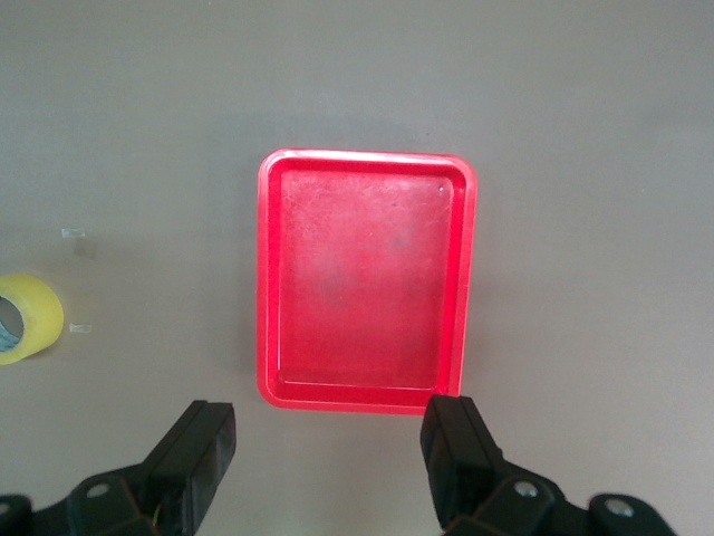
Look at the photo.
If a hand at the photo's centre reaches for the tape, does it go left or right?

left

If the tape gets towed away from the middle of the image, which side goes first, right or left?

left

